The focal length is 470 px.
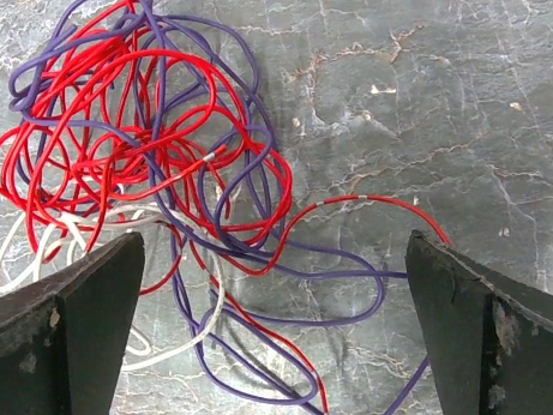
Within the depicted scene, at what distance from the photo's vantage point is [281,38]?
181mm

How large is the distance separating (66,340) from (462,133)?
0.134m

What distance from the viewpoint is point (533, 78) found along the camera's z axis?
15.2 cm

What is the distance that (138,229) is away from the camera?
20.1 cm

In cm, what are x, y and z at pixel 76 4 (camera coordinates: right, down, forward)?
(-8.7, -8.8, 19.9)

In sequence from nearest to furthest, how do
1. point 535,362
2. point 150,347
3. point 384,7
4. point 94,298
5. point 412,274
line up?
point 535,362 → point 94,298 → point 412,274 → point 384,7 → point 150,347

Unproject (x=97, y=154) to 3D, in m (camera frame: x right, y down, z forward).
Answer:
(-0.079, -0.024, 0.207)

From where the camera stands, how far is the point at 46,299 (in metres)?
0.094

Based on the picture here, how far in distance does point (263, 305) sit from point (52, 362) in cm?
9.9

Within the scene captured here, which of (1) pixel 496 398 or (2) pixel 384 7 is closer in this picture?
(1) pixel 496 398

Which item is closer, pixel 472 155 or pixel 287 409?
pixel 472 155

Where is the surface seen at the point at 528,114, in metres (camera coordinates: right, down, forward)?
(0.083, -0.031, 0.152)

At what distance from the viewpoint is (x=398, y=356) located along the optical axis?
0.544ft

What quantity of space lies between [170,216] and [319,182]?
0.188 feet

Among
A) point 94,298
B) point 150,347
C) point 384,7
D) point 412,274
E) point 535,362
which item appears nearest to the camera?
point 535,362

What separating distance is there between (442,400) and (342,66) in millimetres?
116

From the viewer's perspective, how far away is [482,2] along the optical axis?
0.514ft

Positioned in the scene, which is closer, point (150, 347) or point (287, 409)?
point (287, 409)

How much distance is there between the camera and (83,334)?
0.351 ft

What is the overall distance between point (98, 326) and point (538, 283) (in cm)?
13.3

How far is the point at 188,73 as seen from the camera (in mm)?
195

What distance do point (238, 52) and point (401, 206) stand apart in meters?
0.089

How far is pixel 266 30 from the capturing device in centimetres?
18.3
